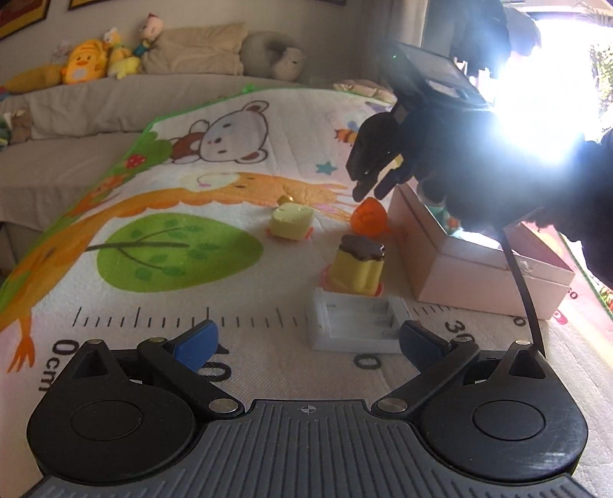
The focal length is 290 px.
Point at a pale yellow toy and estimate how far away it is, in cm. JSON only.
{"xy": [292, 220], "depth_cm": 28.4}
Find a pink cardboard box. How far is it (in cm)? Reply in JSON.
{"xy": [448, 270], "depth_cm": 22.5}
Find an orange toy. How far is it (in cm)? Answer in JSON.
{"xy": [369, 218], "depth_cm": 33.6}
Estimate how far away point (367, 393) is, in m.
0.157
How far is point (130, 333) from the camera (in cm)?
15.2
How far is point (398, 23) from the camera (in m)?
0.732
